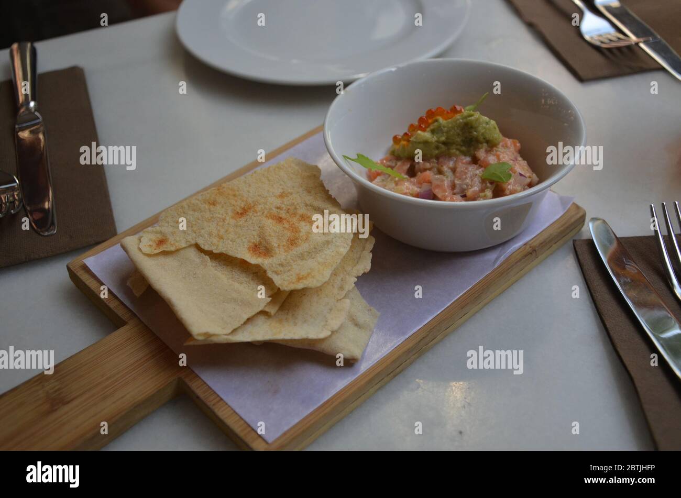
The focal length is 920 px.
Along the camera's viewing axis, the white ceramic bowl seen at <445, 89> is 0.585 meters out.
The white ceramic bowl seen at <445, 89> is roughly 0.157 meters across.
The real-world width of the silver knife seen at <31, 142> is close to 0.020 meters.
The camera is separated from the silver knife seen at <31, 142> by 0.625 meters.
